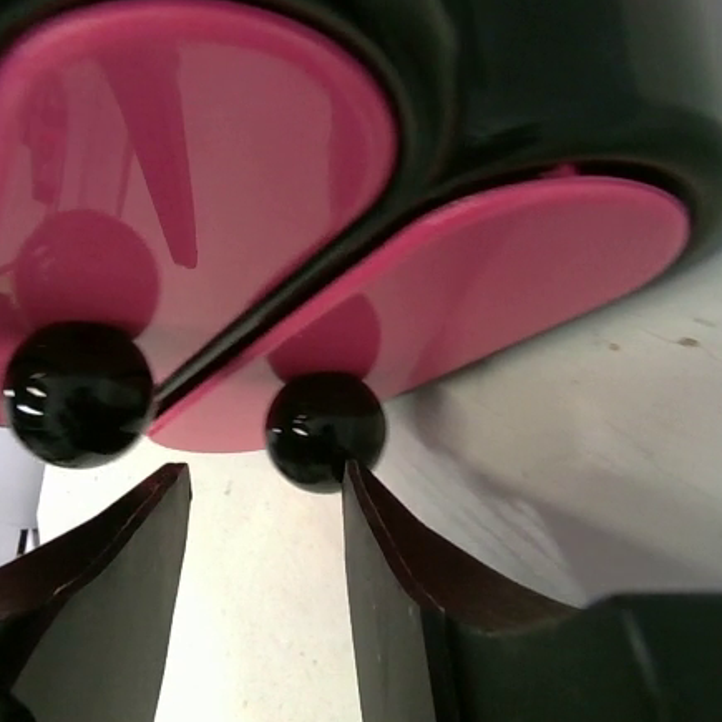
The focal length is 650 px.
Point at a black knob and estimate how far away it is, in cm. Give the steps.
Position in the image: (77, 379)
Edge pixels: (4, 395), (151, 395)
Span in the image = 151 - 4 = 147 px
True span: about 2.9 cm
Depth = focal length * true span / span in the image = 650 * 2.9 / 147 = 12.8 cm
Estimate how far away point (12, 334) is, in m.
0.138
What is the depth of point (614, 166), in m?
0.089
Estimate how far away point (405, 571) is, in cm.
8.4
